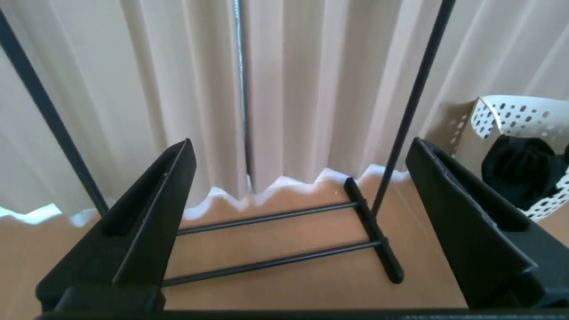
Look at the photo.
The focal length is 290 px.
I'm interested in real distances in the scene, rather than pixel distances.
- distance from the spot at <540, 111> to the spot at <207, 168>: 120 cm
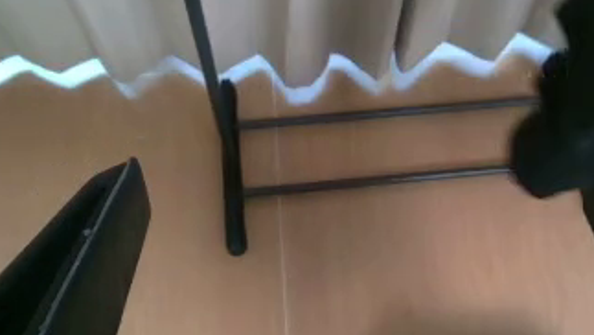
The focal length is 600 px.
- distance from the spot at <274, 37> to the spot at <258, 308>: 54 cm
